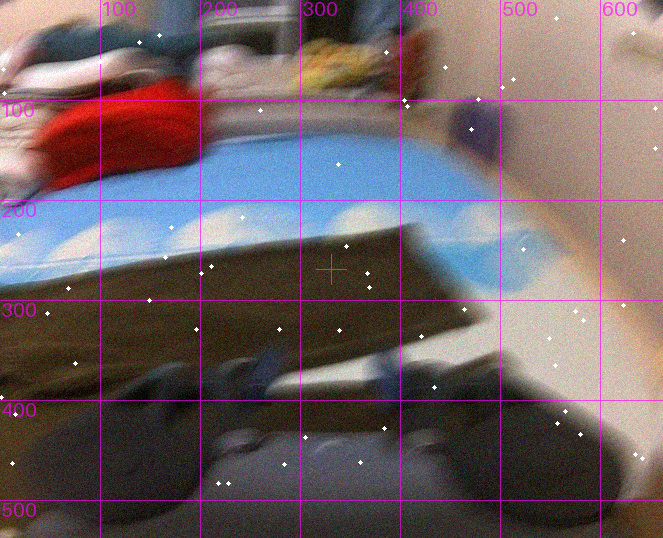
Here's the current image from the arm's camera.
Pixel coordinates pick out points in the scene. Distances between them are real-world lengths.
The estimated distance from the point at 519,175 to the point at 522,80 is 16.5 inches.
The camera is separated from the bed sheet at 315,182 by 28.9 inches.
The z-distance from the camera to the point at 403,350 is 14.7 inches.
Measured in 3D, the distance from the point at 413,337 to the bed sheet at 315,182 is 19.4 inches.
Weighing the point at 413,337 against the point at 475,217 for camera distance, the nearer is the point at 413,337.
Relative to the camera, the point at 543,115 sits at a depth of 33.3 inches.
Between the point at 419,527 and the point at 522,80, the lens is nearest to the point at 419,527.
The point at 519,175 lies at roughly 41.1 inches from the camera.
